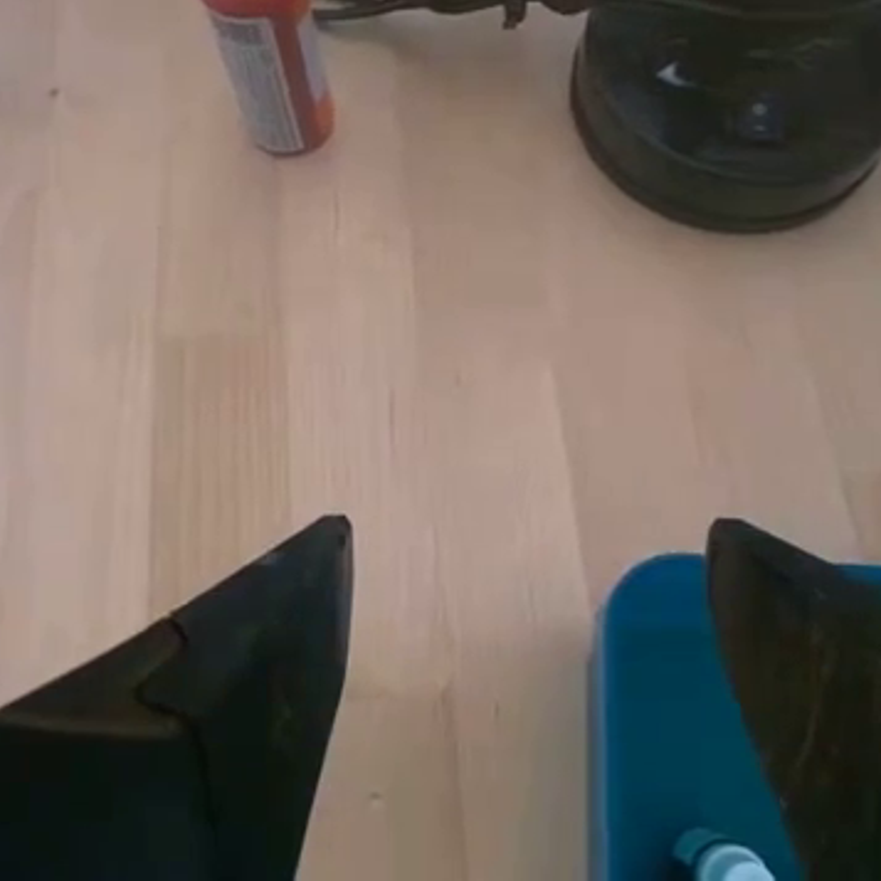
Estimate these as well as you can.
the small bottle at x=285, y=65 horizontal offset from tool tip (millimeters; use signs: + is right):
-71
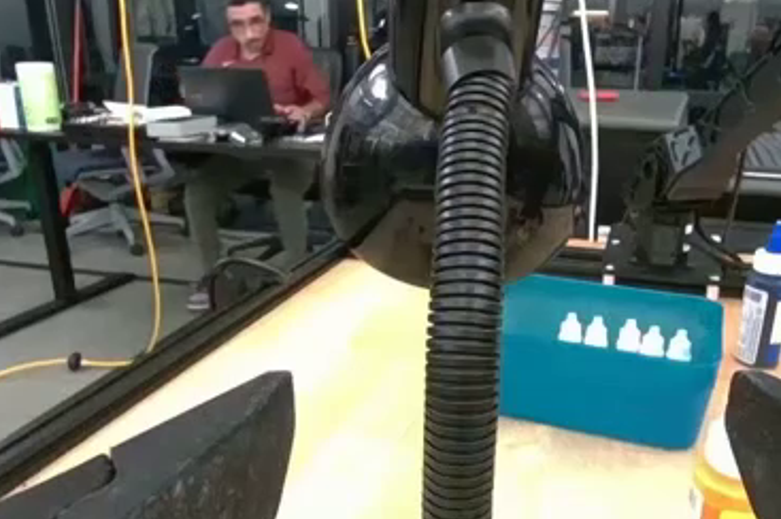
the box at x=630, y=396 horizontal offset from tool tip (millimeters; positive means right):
101
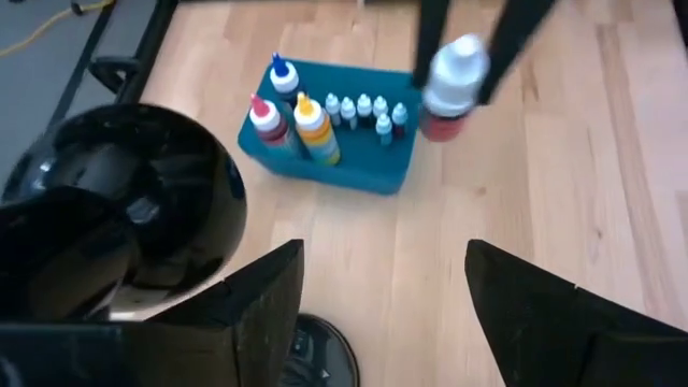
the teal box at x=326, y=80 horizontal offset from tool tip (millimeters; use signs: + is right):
-36
